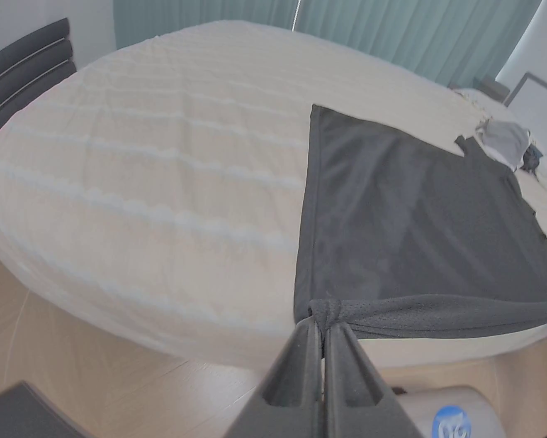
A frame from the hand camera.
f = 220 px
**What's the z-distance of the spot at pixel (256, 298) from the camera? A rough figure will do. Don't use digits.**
Seventeen centimetres.

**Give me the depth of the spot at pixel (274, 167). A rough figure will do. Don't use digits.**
Twenty-six centimetres.

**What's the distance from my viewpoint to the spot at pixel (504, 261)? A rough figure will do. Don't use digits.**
Nineteen centimetres.

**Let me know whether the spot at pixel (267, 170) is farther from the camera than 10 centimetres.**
Yes.

